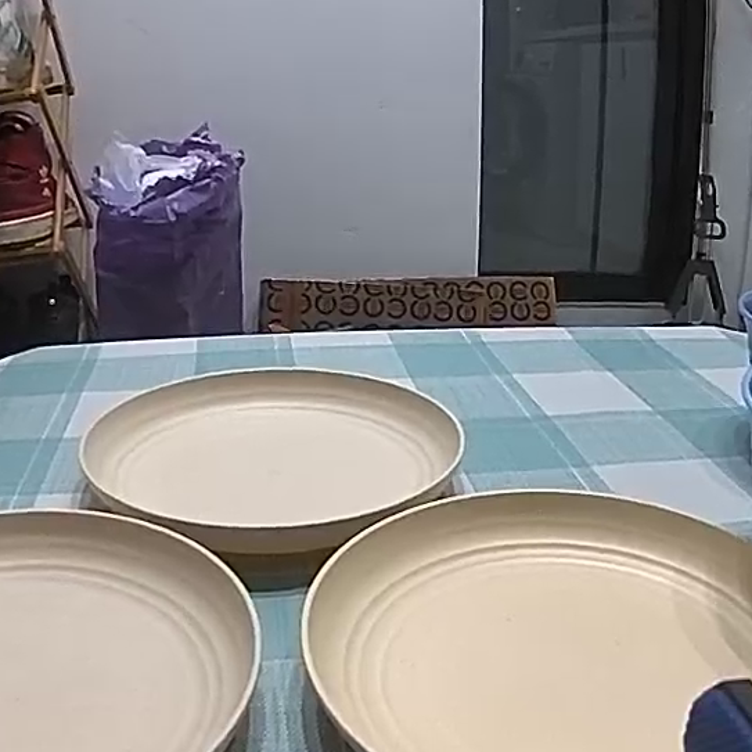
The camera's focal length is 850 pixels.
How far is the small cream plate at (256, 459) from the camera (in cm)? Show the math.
Actual span ≈ 19.6 cm
Opposite edges: (84, 475), (461, 447)
Span in the image = √((461 - 84)² + (475 - 447)²) = 378 px
Depth = focal length · actual span / span in the image = 850 · 19.6 / 378 = 44.1 cm
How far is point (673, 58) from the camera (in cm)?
190.2
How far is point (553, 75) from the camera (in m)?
1.918
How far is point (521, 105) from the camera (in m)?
1.946
